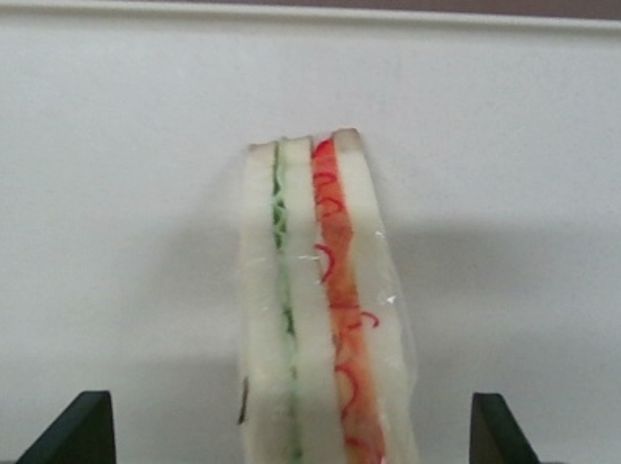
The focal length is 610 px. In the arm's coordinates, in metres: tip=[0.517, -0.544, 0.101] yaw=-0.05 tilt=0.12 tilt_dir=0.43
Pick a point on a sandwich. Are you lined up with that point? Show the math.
Sandwich: at (324, 349)
Spot straight below the gripper: (296, 390)
Gap right in the image ≈ 0.009 m
Gap up in the image ≈ 0.009 m
Image right, in the arm's axes = (cos(yaw), sin(yaw)) = (cos(-0.05), sin(-0.05)) = (0.999, -0.050)
Image up, in the arm's axes = (-sin(yaw), cos(yaw)) = (0.050, 0.999)
Move = gap right · image right + gap up · image up = 0.009 · (0.999, -0.050) + 0.009 · (0.050, 0.999) = (0.009, 0.009) m
Target = tip + move = (0.517, -0.544) + (0.009, 0.009) = (0.526, -0.535) m
Length of the move = √(0.009² + 0.009²) = 0.013 m
Lined up (within 0.02 m)? 0.013 < 0.02, so yes
